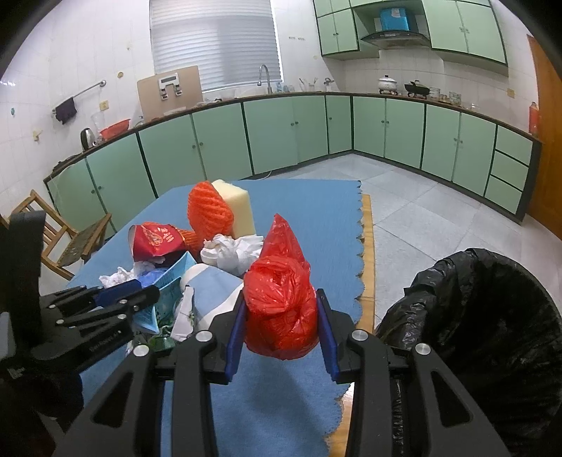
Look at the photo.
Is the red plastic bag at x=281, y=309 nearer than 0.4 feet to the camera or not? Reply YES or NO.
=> YES
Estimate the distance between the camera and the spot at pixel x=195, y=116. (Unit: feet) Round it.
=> Approximately 4 feet
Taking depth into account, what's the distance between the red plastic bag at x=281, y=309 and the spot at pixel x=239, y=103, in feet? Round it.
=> Approximately 6 feet
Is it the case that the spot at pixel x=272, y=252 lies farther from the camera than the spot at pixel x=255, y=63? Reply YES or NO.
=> NO
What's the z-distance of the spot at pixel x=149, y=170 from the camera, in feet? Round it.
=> Approximately 4 feet
